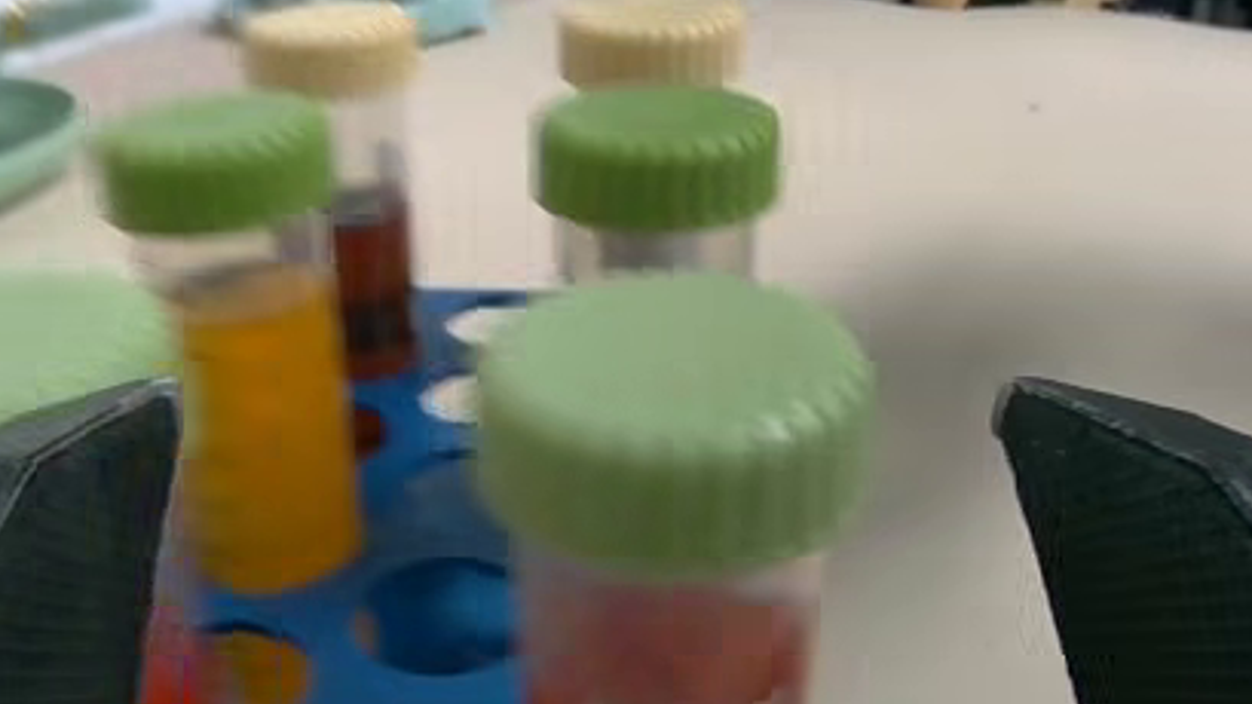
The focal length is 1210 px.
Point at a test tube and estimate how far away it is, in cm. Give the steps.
Pixel: (656, 176)
Edge pixels: (537, 183), (779, 183)
Apparent span = 779 - 537 = 242 px
Real span ≈ 3.3 cm
Depth = focal length × real span / apparent span = 1210 × 3.3 / 242 = 16.5 cm
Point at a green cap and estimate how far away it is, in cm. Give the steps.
Pixel: (671, 420)
Edge pixels: (479, 426), (870, 426)
Apparent span = 870 - 479 = 391 px
Real span ≈ 3.4 cm
Depth = focal length × real span / apparent span = 1210 × 3.4 / 391 = 10.5 cm
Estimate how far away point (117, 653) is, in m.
0.088
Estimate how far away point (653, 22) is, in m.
0.219
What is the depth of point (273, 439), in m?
0.197
